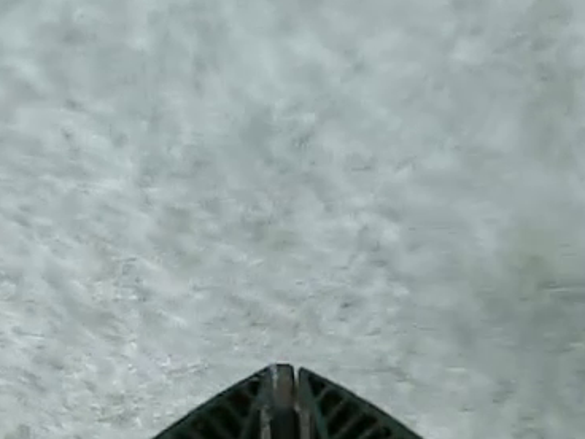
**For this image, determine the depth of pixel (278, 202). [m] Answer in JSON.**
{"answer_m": 0.195}

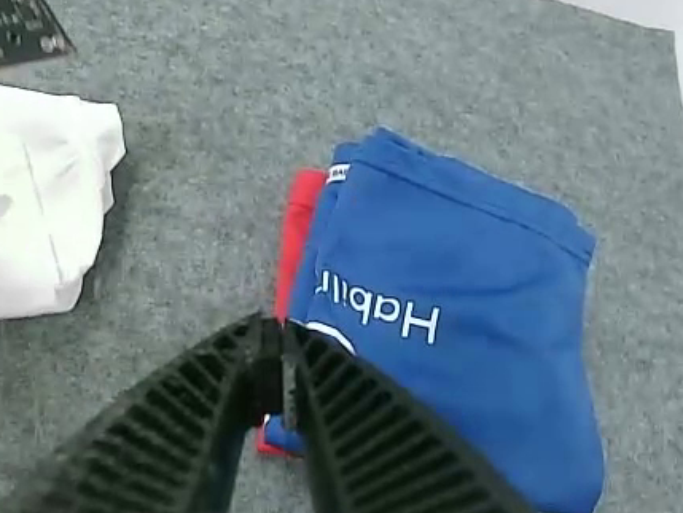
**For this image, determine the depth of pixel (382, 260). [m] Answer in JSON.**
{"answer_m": 0.396}

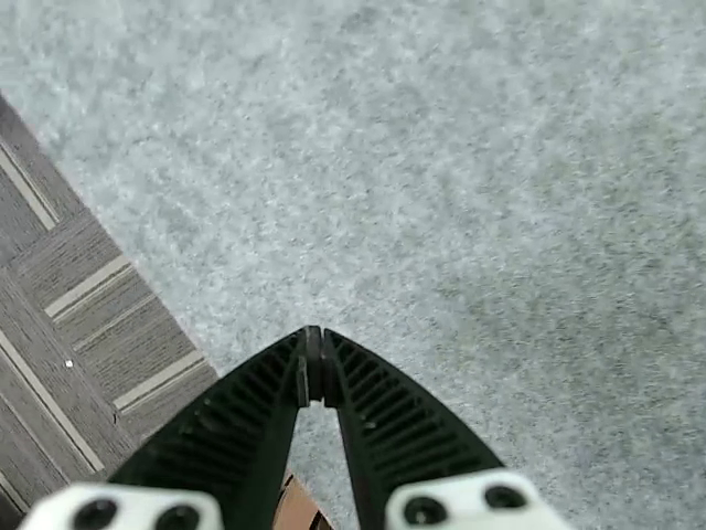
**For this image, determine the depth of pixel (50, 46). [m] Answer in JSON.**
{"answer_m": 0.197}

